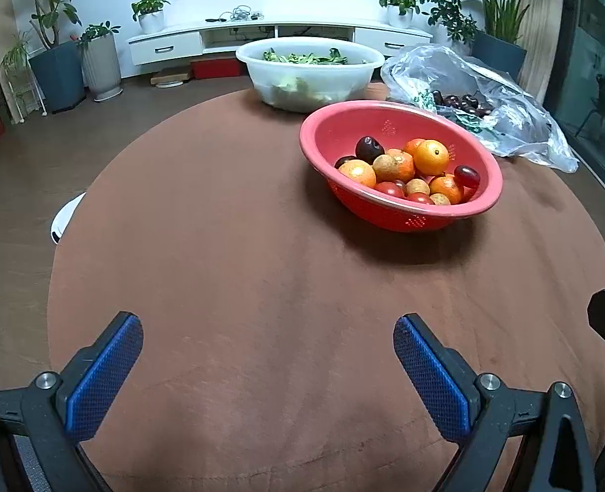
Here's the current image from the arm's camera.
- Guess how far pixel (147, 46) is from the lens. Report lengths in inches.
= 58.3
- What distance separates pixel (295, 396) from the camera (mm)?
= 164
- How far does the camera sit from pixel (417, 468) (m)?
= 0.133
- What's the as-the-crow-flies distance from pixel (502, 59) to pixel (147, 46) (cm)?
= 238.4
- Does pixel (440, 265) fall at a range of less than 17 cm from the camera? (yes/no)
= No.
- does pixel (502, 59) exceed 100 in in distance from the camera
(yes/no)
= No.
